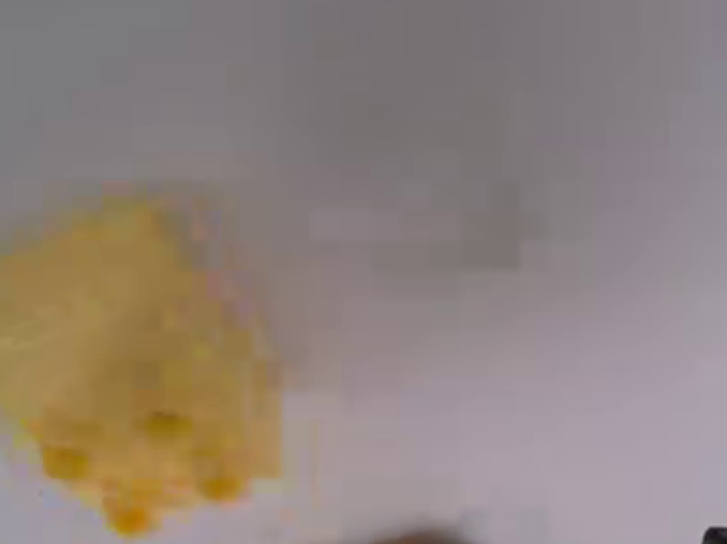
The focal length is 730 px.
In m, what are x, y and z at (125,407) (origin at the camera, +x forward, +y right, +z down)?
(0.102, -0.034, 0.019)

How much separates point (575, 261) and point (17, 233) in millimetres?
89

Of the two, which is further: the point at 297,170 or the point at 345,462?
the point at 345,462

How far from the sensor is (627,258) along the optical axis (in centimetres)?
12.6

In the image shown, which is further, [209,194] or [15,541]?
[15,541]

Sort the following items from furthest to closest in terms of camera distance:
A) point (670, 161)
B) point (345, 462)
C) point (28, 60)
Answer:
point (345, 462), point (670, 161), point (28, 60)

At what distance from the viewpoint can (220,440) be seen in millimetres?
108

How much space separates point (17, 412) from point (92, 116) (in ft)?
0.143

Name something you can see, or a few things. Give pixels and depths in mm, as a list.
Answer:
- yellow block (125, 366): 101 mm

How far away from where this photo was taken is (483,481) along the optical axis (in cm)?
15.8

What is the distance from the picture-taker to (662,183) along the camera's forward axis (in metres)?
0.118

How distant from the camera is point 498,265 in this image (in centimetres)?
12.3

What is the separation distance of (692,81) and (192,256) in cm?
7.7

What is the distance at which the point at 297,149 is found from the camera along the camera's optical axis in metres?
0.105

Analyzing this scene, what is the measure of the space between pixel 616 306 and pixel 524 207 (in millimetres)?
30

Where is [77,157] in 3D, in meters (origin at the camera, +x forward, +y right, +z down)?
(0.101, -0.040, -0.016)

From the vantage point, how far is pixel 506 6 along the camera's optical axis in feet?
0.320

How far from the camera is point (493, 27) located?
0.324ft
